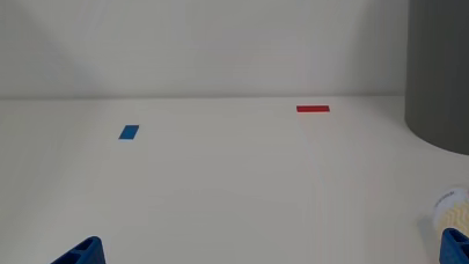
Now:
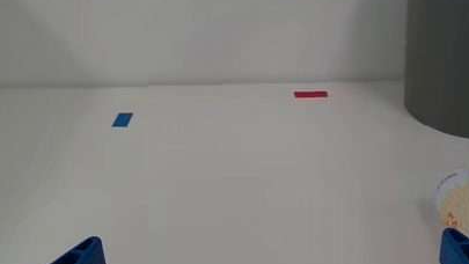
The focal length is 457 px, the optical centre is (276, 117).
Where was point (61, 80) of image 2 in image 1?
[69, 91]
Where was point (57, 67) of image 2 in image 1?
[65, 79]
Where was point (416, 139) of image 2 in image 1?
[415, 155]
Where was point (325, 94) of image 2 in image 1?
[327, 108]
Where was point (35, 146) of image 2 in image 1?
[43, 157]
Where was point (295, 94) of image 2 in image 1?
[297, 108]
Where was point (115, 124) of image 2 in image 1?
[121, 136]
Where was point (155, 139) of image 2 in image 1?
[160, 152]
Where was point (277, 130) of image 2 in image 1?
[279, 144]
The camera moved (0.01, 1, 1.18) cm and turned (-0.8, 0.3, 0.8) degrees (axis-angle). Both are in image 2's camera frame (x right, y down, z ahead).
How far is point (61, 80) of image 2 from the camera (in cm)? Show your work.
Match in image 1: (69, 91)
Lens distortion: small
Without the rotation = (69, 91) rotated by (0.8, -0.3, -0.8) degrees = (66, 87)
Parallax in y = 87 - 80 = 7 px, too small to triangulate
Depth: about 65.3 cm
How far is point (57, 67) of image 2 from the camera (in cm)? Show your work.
Match in image 1: (65, 79)
Lens distortion: small
Without the rotation = (65, 79) rotated by (0.8, -0.3, -0.8) degrees = (61, 75)
Parallax in y = 75 - 67 = 8 px, too small to triangulate
Depth: about 64.3 cm
